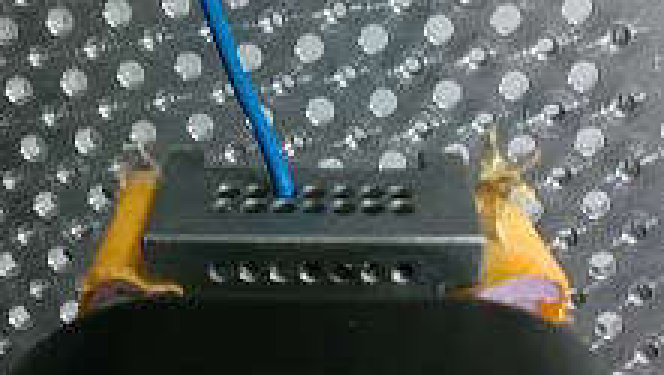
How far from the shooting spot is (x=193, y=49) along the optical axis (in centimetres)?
28.7

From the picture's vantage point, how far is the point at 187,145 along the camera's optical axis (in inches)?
11.68

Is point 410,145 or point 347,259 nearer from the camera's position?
point 347,259

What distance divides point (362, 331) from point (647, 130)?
21.0 centimetres

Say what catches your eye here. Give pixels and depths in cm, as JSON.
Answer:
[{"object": "black connector", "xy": [304, 217], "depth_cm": 11.7}]

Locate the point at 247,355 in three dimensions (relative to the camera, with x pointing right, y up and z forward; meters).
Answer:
(-0.008, -0.016, 0.084)

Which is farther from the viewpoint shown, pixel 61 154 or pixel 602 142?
pixel 61 154

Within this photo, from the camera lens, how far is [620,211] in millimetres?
281

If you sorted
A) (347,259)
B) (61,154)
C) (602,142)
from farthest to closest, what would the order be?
(61,154), (602,142), (347,259)

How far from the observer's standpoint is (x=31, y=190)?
31.0cm

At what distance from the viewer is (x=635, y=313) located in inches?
11.39

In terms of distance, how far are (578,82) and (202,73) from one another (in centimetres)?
11.7

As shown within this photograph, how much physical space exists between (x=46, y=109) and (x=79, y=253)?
0.052 metres

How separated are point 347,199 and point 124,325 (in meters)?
0.042

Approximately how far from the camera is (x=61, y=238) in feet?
1.029

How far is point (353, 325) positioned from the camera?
87 mm

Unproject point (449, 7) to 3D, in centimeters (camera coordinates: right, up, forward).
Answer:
(3.5, 5.5, 27.1)

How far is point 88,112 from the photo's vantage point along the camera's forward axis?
0.299m
